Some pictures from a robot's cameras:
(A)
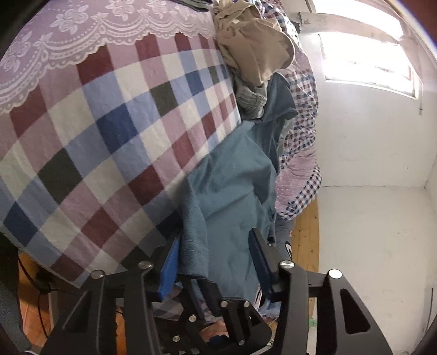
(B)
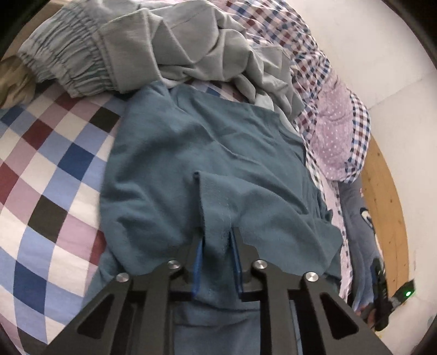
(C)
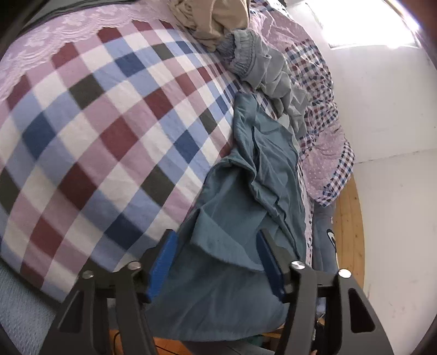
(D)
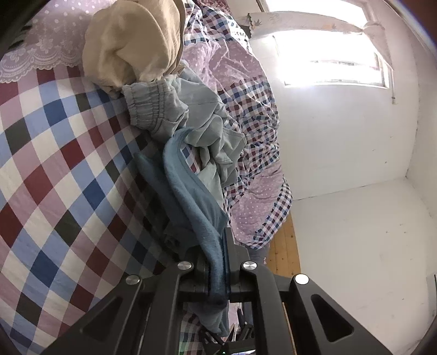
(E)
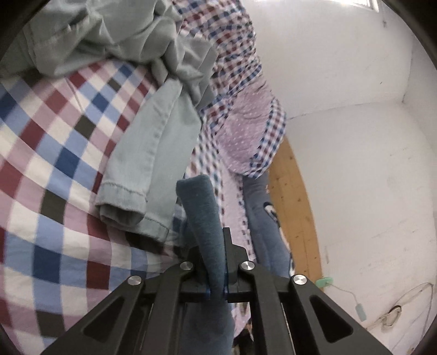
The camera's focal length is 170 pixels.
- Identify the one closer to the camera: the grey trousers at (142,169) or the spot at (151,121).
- The grey trousers at (142,169)
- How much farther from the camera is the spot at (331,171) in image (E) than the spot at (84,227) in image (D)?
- 983mm
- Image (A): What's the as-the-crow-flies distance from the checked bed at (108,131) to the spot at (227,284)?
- About 297mm
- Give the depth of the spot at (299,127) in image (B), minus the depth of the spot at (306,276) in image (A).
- 441mm
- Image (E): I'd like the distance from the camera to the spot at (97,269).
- About 107mm
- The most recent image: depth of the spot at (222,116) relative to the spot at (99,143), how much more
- About 479mm
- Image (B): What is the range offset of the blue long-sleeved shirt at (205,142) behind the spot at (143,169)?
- About 54mm
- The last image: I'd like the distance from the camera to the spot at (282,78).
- About 1043mm
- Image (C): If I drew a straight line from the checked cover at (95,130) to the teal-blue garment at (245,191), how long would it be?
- About 178mm
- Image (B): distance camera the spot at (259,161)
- About 197mm
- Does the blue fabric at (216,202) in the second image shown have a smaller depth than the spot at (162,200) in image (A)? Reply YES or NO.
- YES
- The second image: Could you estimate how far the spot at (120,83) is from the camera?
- About 107mm
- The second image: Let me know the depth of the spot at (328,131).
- About 571mm
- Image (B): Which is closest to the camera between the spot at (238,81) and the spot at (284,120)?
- The spot at (238,81)
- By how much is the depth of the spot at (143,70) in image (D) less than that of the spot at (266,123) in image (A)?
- 268mm
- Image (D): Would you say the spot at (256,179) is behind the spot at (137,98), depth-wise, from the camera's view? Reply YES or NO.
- YES
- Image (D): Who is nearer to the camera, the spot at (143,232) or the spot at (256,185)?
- The spot at (143,232)
